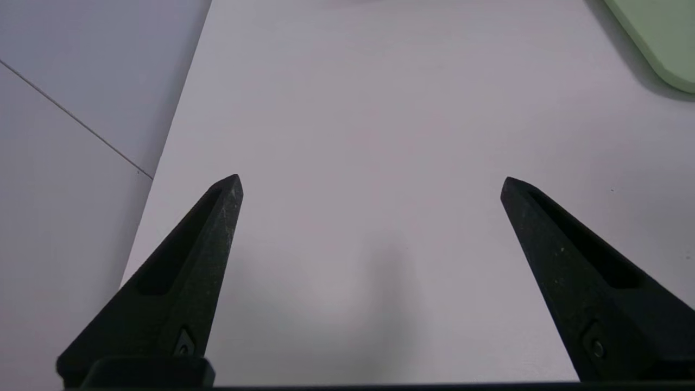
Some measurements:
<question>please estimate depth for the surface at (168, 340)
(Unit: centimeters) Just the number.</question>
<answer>6.7</answer>
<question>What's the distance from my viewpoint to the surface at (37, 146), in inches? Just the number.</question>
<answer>9.7</answer>
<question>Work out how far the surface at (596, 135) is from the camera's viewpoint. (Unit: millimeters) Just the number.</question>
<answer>244</answer>
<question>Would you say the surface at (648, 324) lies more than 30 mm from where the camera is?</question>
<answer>yes</answer>
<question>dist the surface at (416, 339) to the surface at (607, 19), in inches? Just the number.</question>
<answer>12.2</answer>
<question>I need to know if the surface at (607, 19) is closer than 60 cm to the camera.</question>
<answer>yes</answer>
